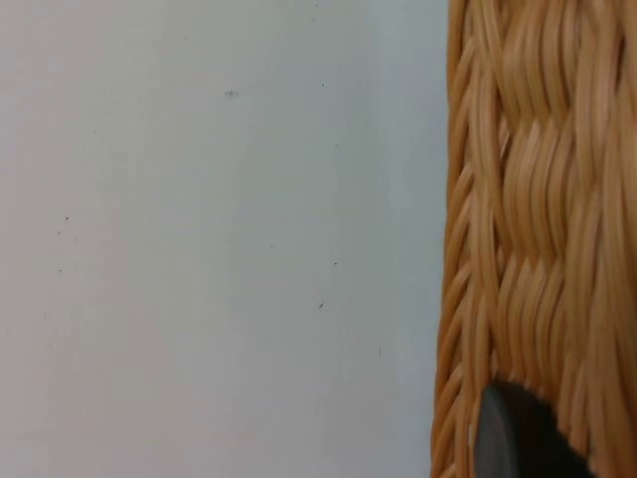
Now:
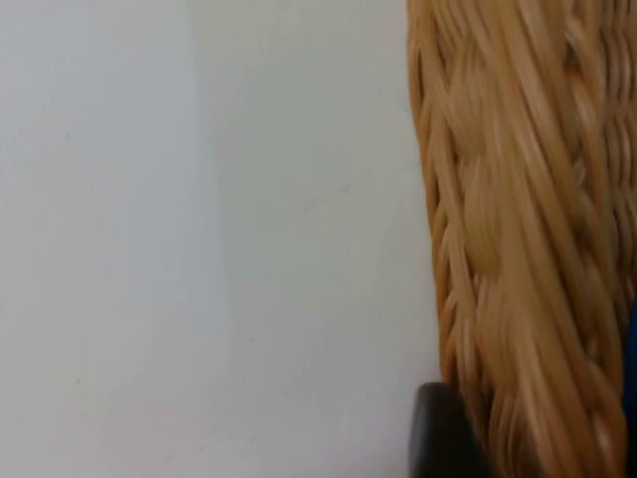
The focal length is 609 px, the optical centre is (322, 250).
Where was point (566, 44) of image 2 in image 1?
out of view
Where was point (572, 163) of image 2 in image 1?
out of view
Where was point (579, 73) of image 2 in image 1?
out of view
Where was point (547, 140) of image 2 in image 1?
out of view
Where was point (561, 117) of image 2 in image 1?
out of view
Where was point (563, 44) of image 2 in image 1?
out of view
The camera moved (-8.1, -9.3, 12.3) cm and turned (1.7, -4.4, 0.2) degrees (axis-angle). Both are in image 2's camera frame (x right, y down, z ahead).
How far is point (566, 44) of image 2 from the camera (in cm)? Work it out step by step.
Match in image 1: out of view, so can't triangulate
Depth by eye ~ 10.8 cm
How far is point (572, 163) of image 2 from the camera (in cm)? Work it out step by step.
Match in image 1: out of view, so can't triangulate
Depth by eye ~ 10.6 cm
